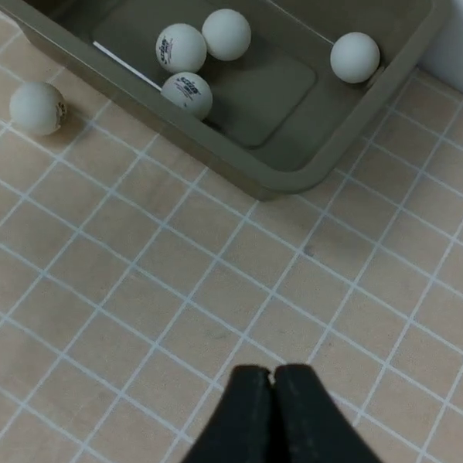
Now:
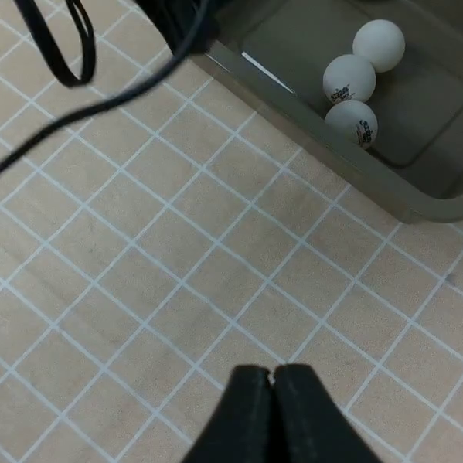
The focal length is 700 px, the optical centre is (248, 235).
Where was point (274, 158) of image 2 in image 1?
[132, 145]
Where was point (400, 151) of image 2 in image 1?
[253, 133]
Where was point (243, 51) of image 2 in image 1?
[94, 41]
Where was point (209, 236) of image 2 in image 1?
[69, 225]
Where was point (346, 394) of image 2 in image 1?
[214, 366]
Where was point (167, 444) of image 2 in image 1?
[37, 434]
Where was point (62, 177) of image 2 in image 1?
out of view
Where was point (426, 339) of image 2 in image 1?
[286, 308]
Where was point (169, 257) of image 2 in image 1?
[29, 248]
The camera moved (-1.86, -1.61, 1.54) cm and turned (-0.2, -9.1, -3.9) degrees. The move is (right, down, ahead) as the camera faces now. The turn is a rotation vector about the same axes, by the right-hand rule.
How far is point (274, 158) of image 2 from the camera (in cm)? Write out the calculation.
Match in image 1: (132, 145)
Lens distortion: small
With the camera's turn undone = (132, 145) rotated by (0.2, 9.1, 3.9) degrees = (250, 140)
Shift in x = 250 − 274 = -24 px
Pixels from centre = 250 − 248 = 2 px
Depth = (focal length × move right − pixels from centre × move ahead) / shift = (700 × (-1.86) − 2 × 1.54) / (-24) = (-1302 − 3.08) / (-24) = -1305.08 / (-24) = 54.4 cm
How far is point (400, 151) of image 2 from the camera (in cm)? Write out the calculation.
Match in image 1: (253, 133)
Lens distortion: small
With the camera's turn undone = (253, 133) rotated by (0.2, 9.1, 3.9) degrees = (372, 133)
Shift in x = 372 − 400 = -28 px
Pixels from centre = 372 − 248 = 124 px
Depth = (focal length × move right − pixels from centre × move ahead) / shift = (700 × (-1.86) − 124 × 1.54) / (-28) = (-1302 − 190.96) / (-28) = -1492.96 / (-28) = 53.3 cm
